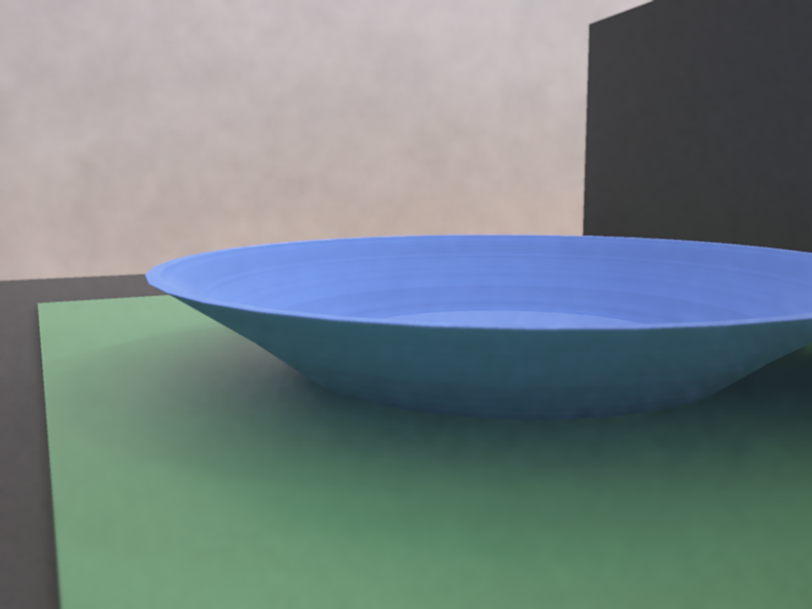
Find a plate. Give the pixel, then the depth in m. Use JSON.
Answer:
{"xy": [508, 295], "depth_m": 0.269}

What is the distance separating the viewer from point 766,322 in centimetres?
13.0

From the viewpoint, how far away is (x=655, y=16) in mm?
372

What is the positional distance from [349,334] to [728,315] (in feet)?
0.418

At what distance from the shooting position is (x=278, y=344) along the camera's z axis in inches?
6.32

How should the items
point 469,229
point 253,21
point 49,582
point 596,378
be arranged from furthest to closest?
point 469,229, point 253,21, point 596,378, point 49,582

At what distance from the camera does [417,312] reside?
25.8cm

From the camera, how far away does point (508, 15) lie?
67.8cm

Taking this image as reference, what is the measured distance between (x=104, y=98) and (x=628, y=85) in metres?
0.361

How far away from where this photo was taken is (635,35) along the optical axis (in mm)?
389

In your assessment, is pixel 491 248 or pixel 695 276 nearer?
pixel 695 276

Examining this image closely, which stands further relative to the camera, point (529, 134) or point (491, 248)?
point (529, 134)

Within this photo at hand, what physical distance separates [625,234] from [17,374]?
0.939 ft

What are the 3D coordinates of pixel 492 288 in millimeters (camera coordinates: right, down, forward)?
(28, -5, 273)

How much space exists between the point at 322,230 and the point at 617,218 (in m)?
0.289

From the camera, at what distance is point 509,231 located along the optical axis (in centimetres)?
70.8

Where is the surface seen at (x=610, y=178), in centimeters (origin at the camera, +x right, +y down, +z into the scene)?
(10.1, -6.2, 41.9)

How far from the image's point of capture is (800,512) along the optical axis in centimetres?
12.0
